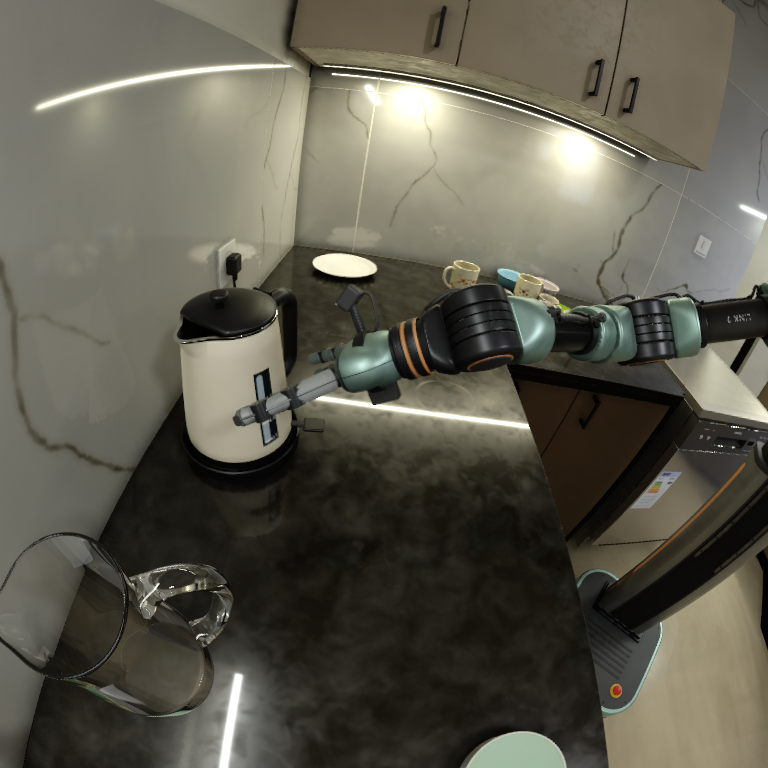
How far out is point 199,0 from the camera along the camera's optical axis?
280 millimetres

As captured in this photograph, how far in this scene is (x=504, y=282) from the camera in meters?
1.216

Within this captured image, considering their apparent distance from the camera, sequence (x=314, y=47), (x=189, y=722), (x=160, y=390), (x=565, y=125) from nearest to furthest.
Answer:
(x=189, y=722), (x=160, y=390), (x=314, y=47), (x=565, y=125)

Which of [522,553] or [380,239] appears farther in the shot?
[380,239]

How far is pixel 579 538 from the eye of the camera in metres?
1.383

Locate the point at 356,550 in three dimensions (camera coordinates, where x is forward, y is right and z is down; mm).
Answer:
(429, -34, 204)

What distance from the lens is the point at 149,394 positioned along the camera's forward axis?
1.571 feet

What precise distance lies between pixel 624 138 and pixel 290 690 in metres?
1.493

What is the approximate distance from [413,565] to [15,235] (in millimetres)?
539

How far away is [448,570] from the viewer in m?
0.422

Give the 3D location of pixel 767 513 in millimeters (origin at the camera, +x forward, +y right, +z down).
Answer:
(490, 861, 291)

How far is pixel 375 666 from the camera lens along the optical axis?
31.6cm

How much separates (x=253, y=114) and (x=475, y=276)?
0.735 m

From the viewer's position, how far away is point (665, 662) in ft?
3.038

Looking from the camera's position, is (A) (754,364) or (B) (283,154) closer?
(B) (283,154)

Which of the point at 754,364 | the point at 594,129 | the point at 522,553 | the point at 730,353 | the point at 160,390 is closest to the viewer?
the point at 522,553

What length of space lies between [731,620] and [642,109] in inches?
87.17

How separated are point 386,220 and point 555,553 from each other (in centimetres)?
111.3

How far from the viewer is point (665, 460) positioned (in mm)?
988

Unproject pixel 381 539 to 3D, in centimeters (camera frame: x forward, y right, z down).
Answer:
(44.7, -0.3, 19.6)

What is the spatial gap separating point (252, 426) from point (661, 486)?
1.342m

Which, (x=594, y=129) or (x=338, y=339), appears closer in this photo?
(x=338, y=339)

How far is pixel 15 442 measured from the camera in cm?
22.0
